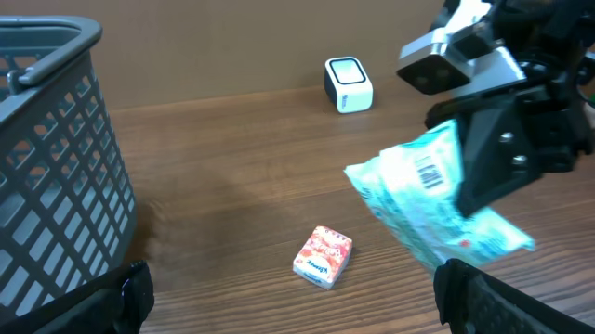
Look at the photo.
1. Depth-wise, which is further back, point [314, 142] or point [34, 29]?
point [314, 142]
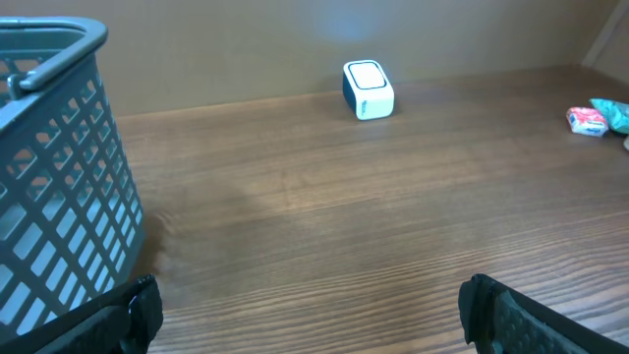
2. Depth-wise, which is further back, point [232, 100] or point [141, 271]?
point [232, 100]
